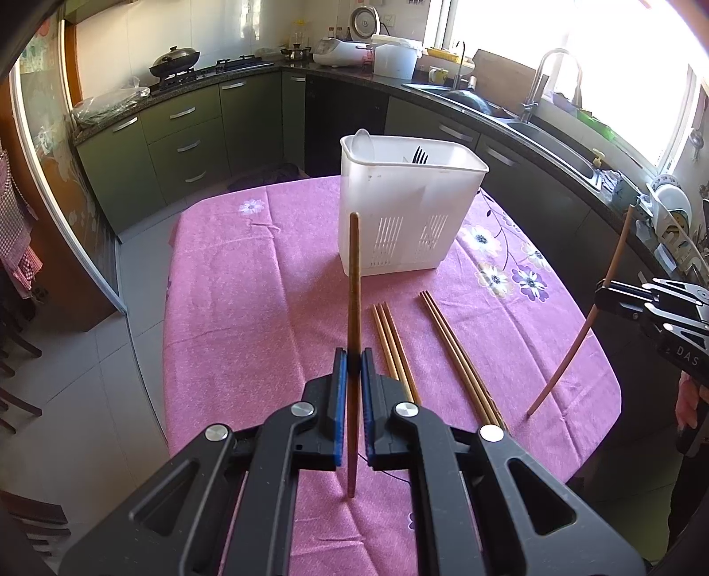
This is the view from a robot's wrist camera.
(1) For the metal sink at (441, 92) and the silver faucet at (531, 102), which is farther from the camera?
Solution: metal sink
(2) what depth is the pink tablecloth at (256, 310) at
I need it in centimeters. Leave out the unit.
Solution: 29.3
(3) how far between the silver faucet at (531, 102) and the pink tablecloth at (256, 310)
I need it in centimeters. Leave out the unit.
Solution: 123.6
